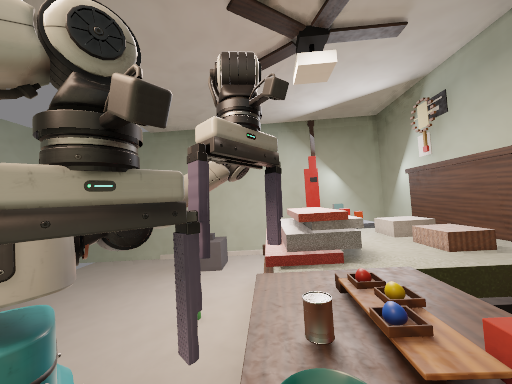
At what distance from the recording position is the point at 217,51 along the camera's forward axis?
2.361 m

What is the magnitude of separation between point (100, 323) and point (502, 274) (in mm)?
3077

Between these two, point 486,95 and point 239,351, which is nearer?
point 239,351

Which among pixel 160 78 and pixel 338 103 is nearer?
pixel 160 78

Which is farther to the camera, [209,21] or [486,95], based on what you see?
[486,95]

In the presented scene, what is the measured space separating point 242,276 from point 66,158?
132.09 inches

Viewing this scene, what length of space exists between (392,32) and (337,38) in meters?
0.505

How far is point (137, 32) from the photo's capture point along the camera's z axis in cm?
203.9

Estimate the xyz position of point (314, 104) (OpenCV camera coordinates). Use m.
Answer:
(0.985, -1.474, 3.866)

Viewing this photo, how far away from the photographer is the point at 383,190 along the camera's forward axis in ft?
14.660

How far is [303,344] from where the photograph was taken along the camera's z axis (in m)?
0.505

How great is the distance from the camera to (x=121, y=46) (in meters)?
0.170

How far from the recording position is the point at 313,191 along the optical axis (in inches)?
173.76

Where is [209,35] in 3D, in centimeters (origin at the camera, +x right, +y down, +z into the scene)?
(-43.1, -145.2, 213.0)

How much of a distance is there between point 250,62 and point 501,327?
1.903ft

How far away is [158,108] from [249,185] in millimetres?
4525

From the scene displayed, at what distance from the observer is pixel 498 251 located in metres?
1.545

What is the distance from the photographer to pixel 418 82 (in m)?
3.284

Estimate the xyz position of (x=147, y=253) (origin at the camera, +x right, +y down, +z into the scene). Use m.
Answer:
(-2.225, 1.261, 4.708)

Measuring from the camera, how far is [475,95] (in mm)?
2425

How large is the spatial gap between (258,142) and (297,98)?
11.788 feet

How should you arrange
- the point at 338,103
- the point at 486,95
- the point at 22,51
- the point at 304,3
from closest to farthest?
the point at 22,51, the point at 304,3, the point at 486,95, the point at 338,103

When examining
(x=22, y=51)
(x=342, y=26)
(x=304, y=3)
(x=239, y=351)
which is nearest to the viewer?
(x=22, y=51)
